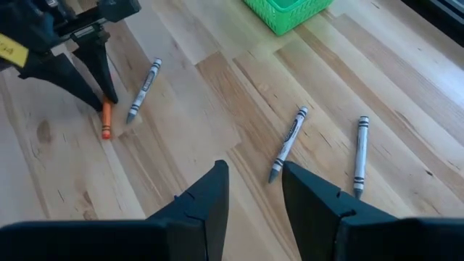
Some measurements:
If I nudge the grey crayon at (x=291, y=138) away from the orange crayon at (x=106, y=104), which way does it travel in the photo, right or left?
A. left B. right
-> B.
Suppose this photo were printed on window glass so it reads correctly from indoors. Seen from indoors, is the grey crayon at (x=291, y=138) to the right or left of the orange crayon at (x=106, y=104)?
A. left B. right
-> B.
